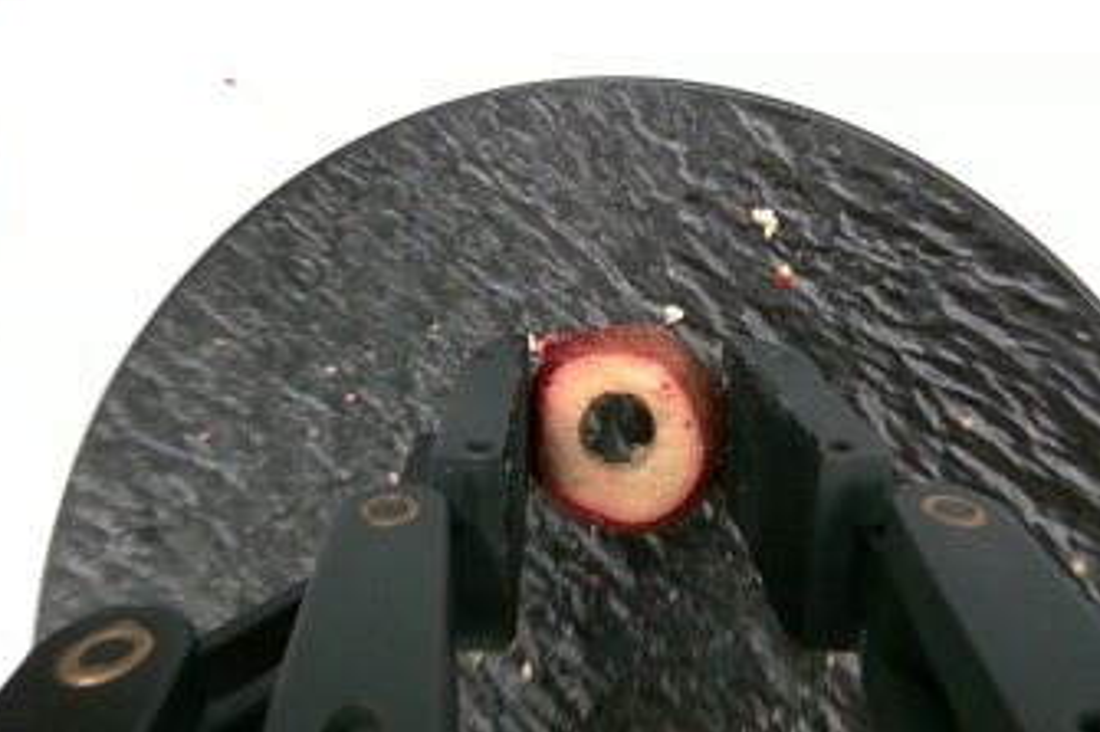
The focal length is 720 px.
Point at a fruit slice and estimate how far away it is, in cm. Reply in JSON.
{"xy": [655, 402], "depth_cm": 8.5}
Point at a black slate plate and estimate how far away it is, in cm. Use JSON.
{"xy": [536, 208], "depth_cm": 13.8}
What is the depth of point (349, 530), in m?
0.06
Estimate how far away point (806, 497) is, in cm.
7.2
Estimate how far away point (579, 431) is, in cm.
8.7
